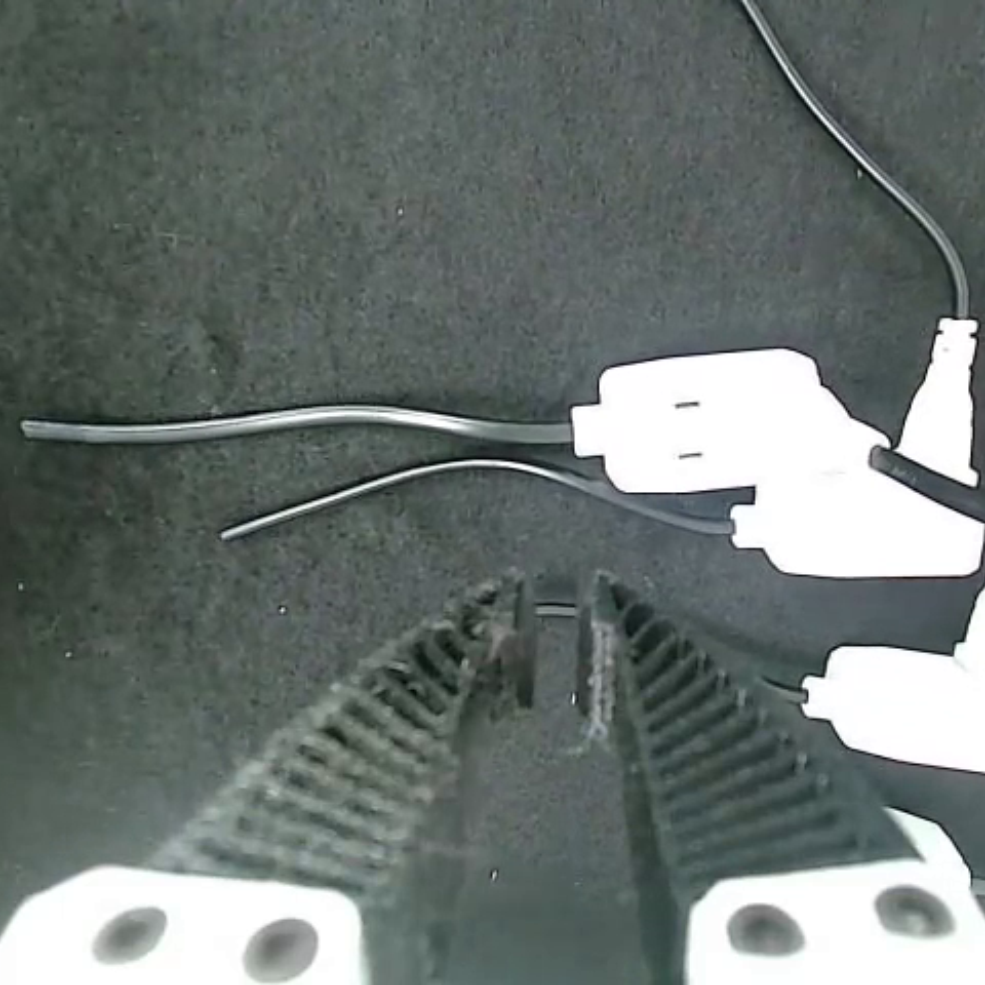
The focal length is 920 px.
(1) If the angled white plug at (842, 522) must leave the photo by the nearest side, which way does it travel, right or left?
Solution: right
(2) To group a napkin with the angled white plug, which side of the photo, left or right, should it be placed on?
Solution: right
